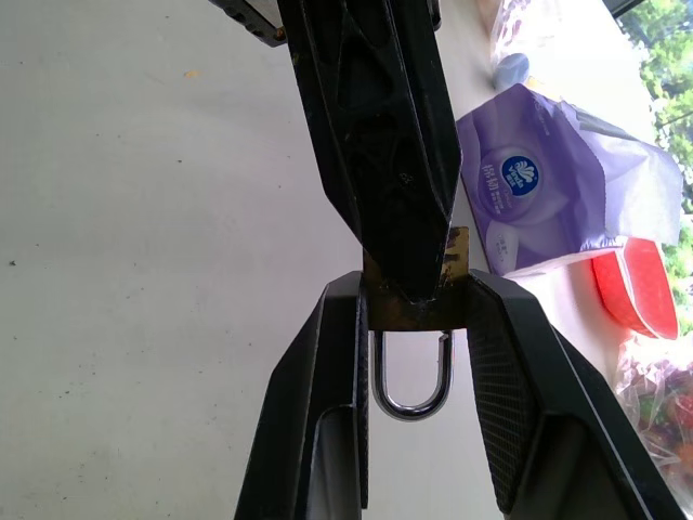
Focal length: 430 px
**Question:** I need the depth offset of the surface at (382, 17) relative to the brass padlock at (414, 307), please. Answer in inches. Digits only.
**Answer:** -0.9

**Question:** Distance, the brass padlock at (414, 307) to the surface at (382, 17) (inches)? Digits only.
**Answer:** 2.3

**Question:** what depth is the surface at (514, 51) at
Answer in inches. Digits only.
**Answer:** 14.1

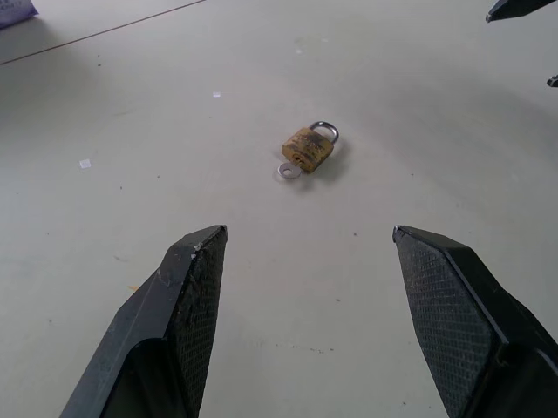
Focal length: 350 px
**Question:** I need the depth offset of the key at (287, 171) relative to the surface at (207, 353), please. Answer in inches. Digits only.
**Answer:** 4.9

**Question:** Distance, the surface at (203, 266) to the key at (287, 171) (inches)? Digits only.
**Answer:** 5.3

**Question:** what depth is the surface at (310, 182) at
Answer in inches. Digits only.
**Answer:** 8.0

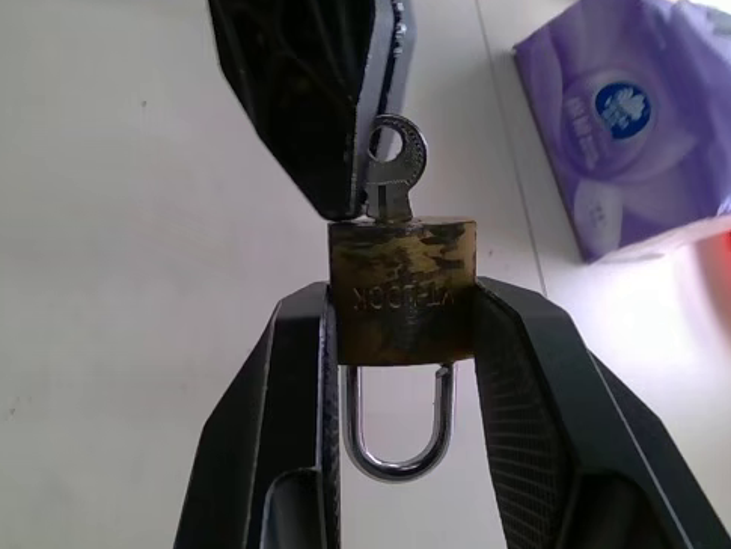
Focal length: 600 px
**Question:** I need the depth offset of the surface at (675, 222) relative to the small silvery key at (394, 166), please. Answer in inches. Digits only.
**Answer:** 6.9

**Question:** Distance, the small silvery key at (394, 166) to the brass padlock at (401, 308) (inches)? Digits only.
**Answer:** 0.9

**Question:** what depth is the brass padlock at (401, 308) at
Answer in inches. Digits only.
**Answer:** 3.7

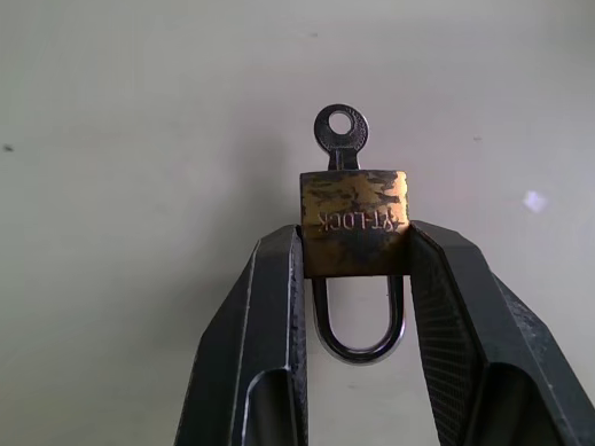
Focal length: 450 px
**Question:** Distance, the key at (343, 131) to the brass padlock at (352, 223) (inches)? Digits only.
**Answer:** 0.9

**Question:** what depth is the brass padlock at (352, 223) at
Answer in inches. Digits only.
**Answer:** 3.7

